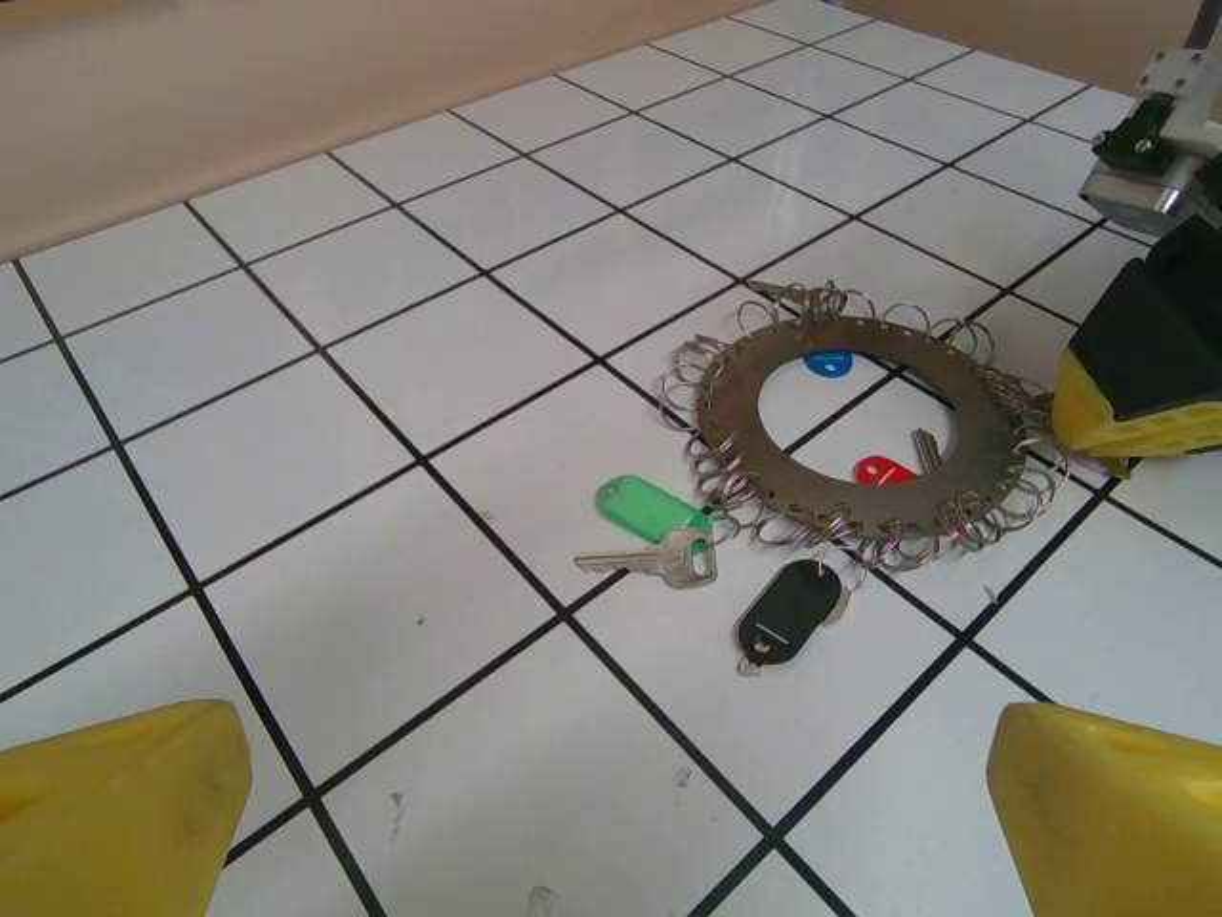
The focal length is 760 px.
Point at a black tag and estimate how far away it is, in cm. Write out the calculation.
Pixel: (804, 593)
Edges: (764, 591), (811, 634)
Size in pixels = √((811 − 764)² + (634 − 591)²) = 64 px
Real size ≈ 2.2 cm
Distance from the camera = focal length × real size / size in pixels = 760 × 2.2 / 64 = 26.1 cm
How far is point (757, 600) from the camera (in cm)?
27.5
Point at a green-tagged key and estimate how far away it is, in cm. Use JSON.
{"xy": [634, 505], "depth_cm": 30.1}
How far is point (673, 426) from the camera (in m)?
0.336
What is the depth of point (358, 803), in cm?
23.0
